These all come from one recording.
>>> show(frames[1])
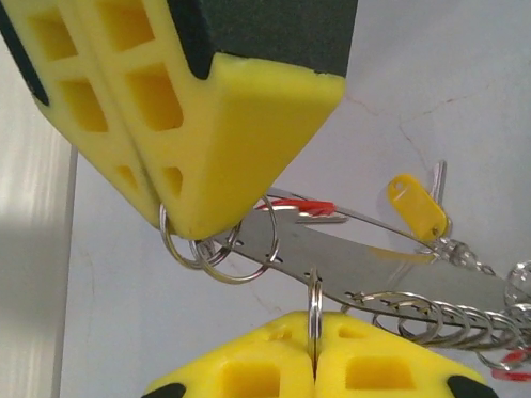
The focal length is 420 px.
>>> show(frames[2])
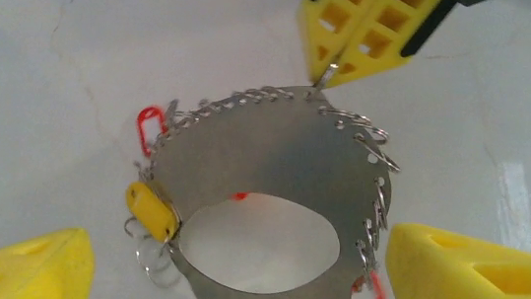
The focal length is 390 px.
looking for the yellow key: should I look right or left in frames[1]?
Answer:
Right
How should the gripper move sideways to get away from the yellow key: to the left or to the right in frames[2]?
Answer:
Right
